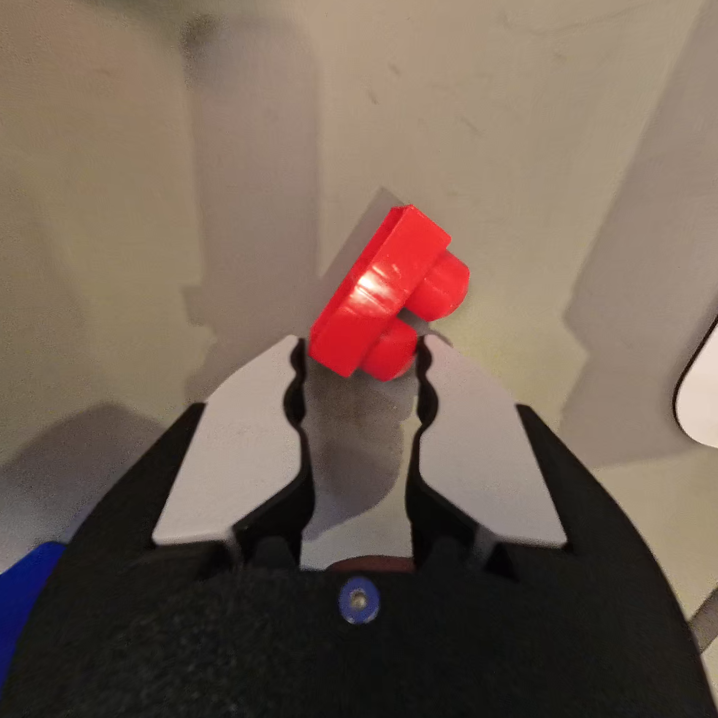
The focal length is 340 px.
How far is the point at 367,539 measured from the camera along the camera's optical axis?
0.196 metres

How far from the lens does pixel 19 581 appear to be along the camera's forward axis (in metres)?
0.174

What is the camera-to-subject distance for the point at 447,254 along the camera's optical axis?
0.126 metres

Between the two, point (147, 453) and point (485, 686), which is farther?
point (147, 453)

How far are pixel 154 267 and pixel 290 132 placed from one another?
0.081m

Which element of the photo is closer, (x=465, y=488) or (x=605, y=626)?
(x=605, y=626)

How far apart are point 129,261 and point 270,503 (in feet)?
0.455

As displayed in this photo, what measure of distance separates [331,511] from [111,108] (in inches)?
8.15

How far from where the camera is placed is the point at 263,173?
0.459ft

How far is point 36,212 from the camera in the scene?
146 millimetres

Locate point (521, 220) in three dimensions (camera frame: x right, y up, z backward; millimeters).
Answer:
(68, 58, -142)

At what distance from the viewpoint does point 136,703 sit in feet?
0.130

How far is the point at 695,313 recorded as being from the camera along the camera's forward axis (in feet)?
0.496

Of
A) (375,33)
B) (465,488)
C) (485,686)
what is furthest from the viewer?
(375,33)

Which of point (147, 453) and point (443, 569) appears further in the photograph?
point (147, 453)

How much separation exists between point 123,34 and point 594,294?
212 mm

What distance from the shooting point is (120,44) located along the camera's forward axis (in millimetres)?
128

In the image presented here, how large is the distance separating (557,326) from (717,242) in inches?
2.76

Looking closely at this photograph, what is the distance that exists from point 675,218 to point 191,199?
201 millimetres

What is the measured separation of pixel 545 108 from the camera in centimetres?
13.0

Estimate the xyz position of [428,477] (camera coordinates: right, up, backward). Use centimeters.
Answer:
(1.5, -2.5, -7.1)

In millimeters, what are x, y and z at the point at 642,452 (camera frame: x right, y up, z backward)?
(148, -49, -173)

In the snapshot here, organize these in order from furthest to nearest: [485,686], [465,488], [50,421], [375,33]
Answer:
[50,421] → [375,33] → [465,488] → [485,686]
